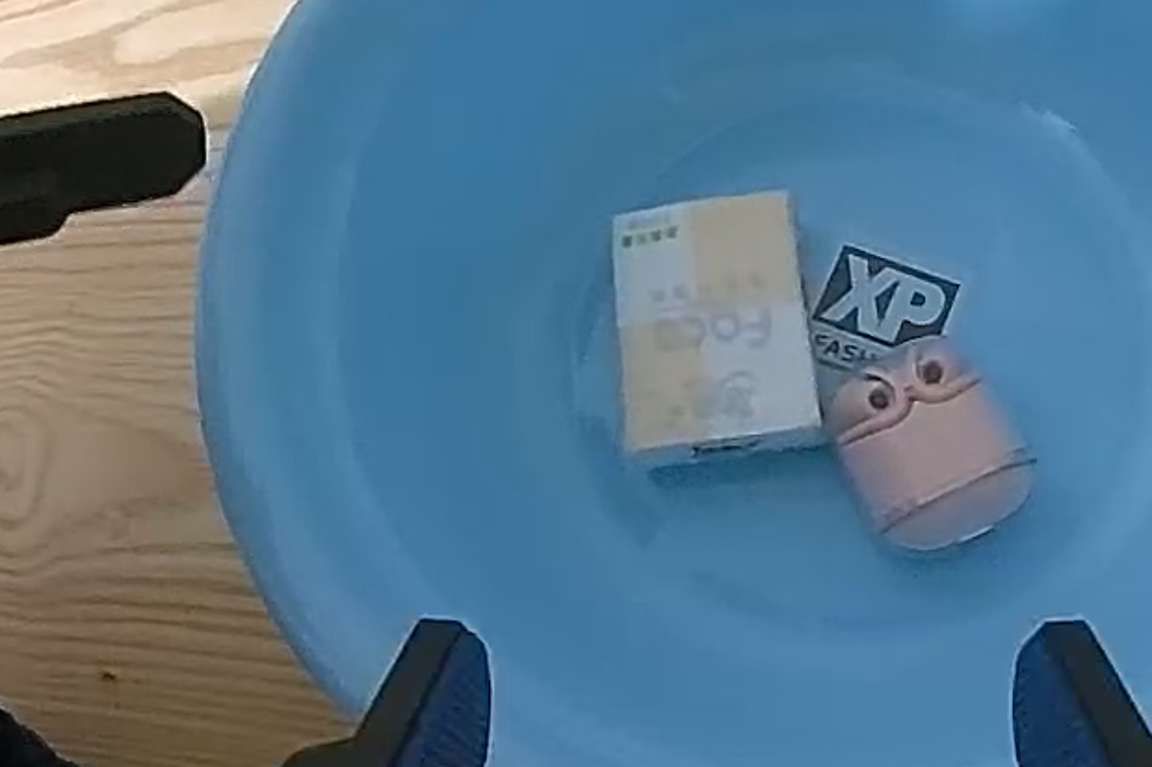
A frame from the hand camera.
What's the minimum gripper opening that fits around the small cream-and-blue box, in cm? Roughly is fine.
4 cm
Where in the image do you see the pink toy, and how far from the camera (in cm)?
(926, 463), 25 cm
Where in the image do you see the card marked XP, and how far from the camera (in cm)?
(892, 299), 28 cm
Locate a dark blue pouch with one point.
not in the image
